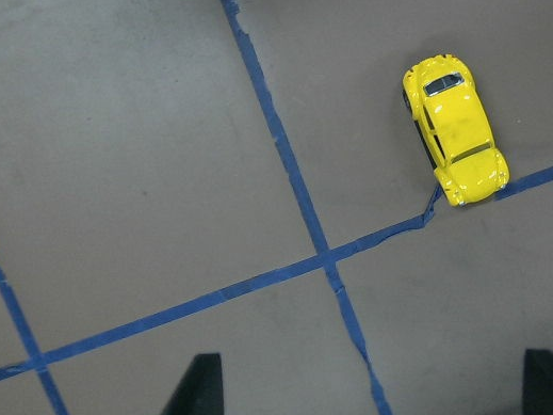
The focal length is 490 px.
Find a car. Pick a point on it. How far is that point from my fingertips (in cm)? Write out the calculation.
Where the fingertips would meet: at (371, 366), depth ≈ 16.0 cm
Car: at (441, 99), depth ≈ 32.8 cm
Forward = object depth - fingertip depth = 32.8 - 16.0 = 16.8 cm
Right of the fingertips ≈ 5.8 cm
Down from the fingertips ≈ -11.4 cm
Total distance = √(forward² + right² + down²) = √(16.8² + 5.8² + (-11.4)²) = 21.1 cm
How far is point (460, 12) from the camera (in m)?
0.356
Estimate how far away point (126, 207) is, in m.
0.374
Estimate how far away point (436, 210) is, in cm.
37.3
